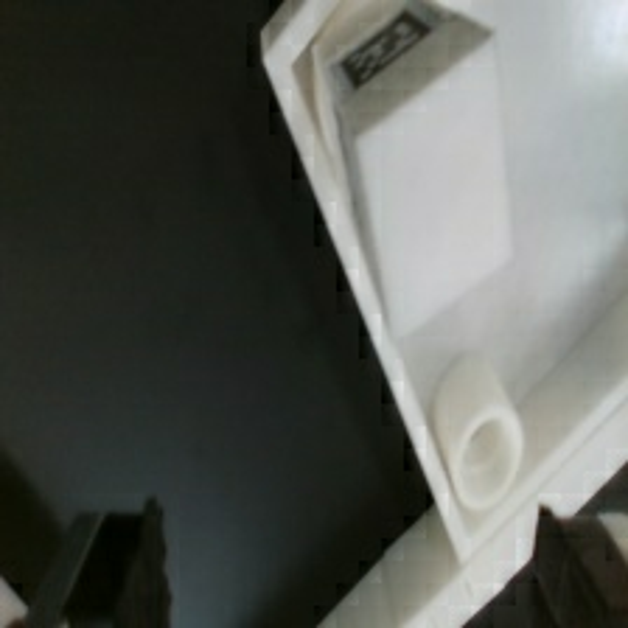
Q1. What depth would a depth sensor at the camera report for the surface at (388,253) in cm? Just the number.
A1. 9.8

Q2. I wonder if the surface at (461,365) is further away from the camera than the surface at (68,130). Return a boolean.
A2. True

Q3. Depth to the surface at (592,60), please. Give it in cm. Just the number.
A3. 18.9

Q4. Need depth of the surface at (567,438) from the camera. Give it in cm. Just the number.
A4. 20.7

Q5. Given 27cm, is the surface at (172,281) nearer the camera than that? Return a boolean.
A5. True

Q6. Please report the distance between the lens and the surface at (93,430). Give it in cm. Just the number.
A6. 20.2

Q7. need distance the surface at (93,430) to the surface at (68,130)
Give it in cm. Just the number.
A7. 7.7

